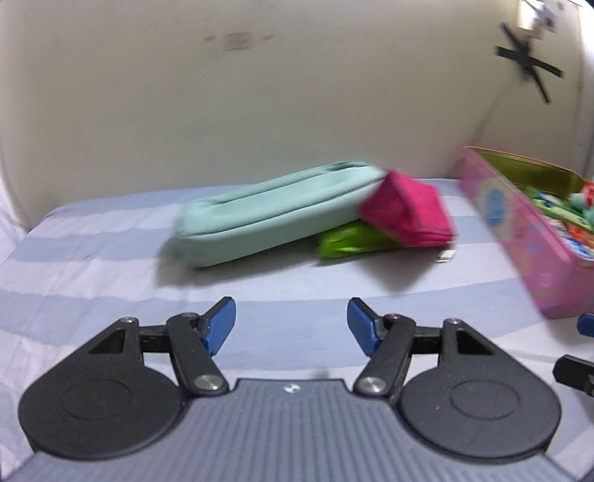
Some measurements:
the magenta pouch at (405, 211) or the soft sheet at (93, 267) farther away = the soft sheet
the long mint-green pencil pouch at (267, 219) distance to camera = 23.7 cm
the bright green crinkly packet at (349, 241) to the magenta pouch at (405, 211) straight line = 6.1 cm
the bright green crinkly packet at (349, 241) distance from viewpoint = 25.6 cm
the surface at (274, 25) depth (from camera) = 28.4 cm
the surface at (254, 332) camera depth = 19.9 cm
